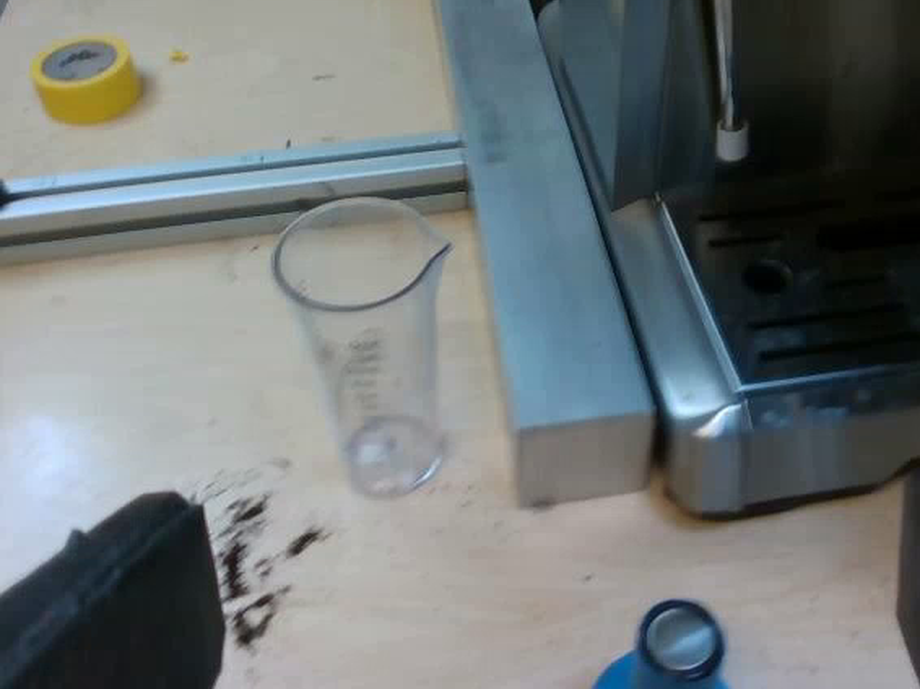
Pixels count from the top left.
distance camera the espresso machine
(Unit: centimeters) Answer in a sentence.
Its depth is about 40.6 centimeters.
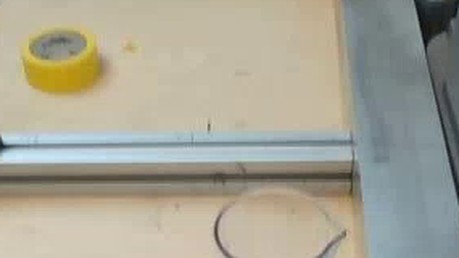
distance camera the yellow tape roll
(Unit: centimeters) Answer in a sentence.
Its depth is about 70.9 centimeters.
